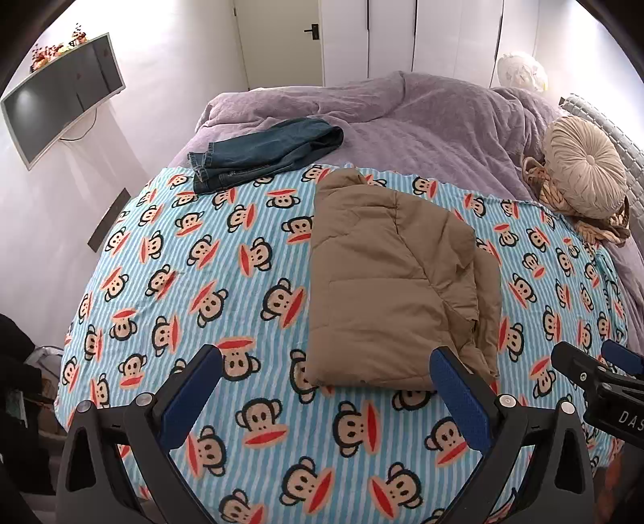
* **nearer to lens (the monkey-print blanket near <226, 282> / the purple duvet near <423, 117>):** The monkey-print blanket.
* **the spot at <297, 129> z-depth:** 26.7 inches.
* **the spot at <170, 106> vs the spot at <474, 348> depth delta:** 38.0 inches.
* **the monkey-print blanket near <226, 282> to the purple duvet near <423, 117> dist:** 35.8 inches.
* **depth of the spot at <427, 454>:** 10.6 inches.
